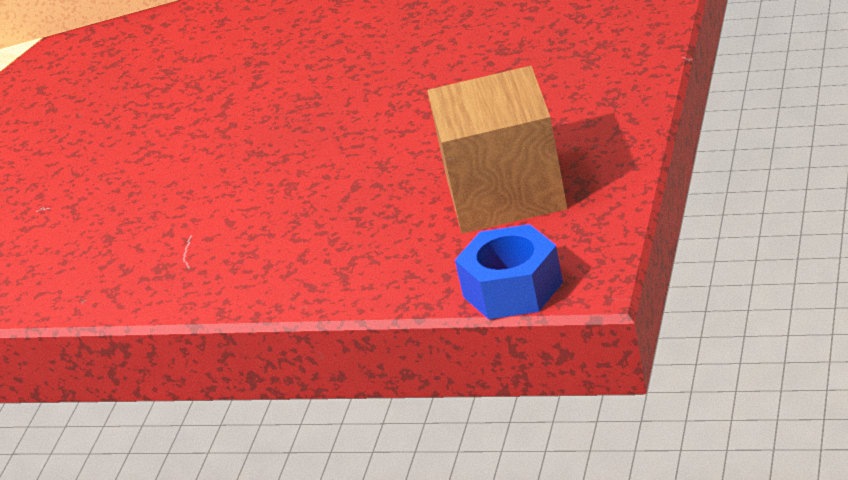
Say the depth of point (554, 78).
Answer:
71.3 centimeters
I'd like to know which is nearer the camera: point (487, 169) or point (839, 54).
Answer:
point (487, 169)
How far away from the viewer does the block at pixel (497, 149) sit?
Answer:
63.1 centimeters
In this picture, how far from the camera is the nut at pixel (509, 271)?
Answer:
59.9 centimeters
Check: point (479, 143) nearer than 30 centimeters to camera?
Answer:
no
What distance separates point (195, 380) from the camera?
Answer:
64.3 centimeters
